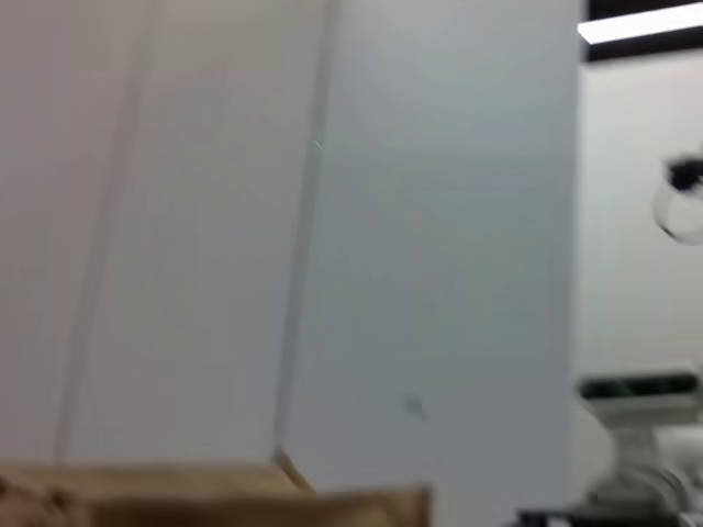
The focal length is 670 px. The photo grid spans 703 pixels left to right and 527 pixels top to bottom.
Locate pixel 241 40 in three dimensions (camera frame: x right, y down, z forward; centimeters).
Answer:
(-14.1, -31.1, 92.3)

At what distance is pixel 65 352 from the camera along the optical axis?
0.633 metres

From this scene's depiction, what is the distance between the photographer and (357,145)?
1.045m

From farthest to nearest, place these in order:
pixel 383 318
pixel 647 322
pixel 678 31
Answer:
pixel 678 31 > pixel 647 322 > pixel 383 318

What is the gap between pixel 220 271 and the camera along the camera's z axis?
89.1 cm

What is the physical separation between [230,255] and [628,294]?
4.206ft

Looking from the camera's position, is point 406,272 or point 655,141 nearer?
point 406,272

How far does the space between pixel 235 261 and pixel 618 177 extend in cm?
131.0

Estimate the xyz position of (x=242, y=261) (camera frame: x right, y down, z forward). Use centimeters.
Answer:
(-14.3, -0.7, 94.0)

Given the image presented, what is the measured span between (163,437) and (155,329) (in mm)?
129

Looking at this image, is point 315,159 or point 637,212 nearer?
point 315,159

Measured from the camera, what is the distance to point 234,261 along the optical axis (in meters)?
0.923

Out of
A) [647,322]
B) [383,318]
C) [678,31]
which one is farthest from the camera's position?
[678,31]

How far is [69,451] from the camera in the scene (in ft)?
2.118

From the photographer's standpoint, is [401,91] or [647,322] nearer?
[401,91]

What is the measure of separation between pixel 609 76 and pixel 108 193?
163.9cm

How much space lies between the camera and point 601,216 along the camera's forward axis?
1850 millimetres

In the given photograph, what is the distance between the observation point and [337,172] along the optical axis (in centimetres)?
103.8

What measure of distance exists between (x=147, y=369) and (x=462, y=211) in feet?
1.620

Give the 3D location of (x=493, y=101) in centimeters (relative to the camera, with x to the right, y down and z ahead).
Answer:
(21.8, -24.1, 98.0)

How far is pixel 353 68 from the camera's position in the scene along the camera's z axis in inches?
42.15

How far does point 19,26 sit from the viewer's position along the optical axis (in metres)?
0.586

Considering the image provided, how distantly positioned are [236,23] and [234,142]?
0.158 meters
